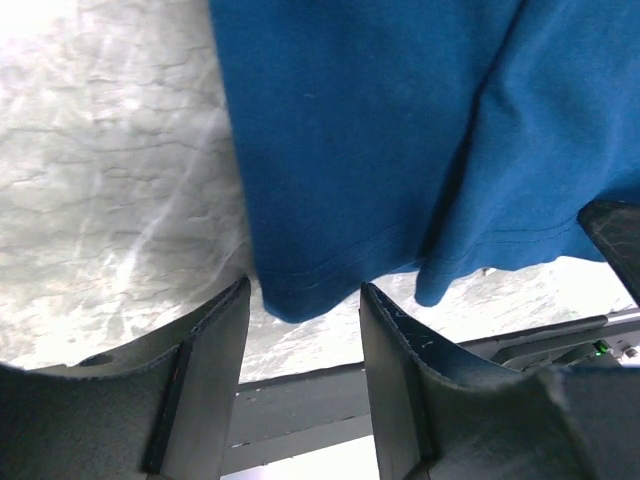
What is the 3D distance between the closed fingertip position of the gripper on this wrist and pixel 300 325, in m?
0.04

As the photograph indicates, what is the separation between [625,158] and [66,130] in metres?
0.20

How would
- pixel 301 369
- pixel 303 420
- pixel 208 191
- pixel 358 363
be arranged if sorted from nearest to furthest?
pixel 208 191 → pixel 301 369 → pixel 358 363 → pixel 303 420

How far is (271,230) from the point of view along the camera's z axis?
12.6 centimetres

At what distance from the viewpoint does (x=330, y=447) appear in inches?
12.34

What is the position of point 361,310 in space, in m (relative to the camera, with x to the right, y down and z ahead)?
(0.016, 0.025, 0.142)

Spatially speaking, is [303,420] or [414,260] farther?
[303,420]

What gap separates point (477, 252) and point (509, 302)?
0.303 ft

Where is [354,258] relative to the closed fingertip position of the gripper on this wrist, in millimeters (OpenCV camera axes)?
(19, -12, -3)

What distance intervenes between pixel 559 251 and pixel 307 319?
0.426 ft

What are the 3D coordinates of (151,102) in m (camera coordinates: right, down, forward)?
(-0.040, -0.033, 0.092)

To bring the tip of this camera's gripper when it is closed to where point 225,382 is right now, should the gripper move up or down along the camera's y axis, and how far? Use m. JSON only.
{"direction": "down", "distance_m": 0.023}

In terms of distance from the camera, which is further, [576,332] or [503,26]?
[576,332]

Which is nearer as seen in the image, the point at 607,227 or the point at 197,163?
the point at 197,163

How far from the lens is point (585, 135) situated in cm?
13.0

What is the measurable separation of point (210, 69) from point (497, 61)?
7.7 centimetres

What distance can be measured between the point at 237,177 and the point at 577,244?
172mm

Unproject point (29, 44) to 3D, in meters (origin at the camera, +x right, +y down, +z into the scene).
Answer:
(-0.058, -0.040, 0.077)

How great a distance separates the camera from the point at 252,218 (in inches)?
4.77

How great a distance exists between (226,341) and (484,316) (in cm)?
18.2

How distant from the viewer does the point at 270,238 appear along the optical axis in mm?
128

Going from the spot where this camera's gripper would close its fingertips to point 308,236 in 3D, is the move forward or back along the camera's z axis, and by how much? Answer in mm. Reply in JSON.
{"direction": "back", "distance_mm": 18}

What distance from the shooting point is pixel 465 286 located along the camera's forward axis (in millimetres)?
205

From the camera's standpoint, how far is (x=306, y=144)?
0.11 metres

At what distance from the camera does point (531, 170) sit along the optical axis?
0.13m

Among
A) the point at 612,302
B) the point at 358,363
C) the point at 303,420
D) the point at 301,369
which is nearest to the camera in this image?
the point at 301,369

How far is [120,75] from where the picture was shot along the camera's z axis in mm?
86
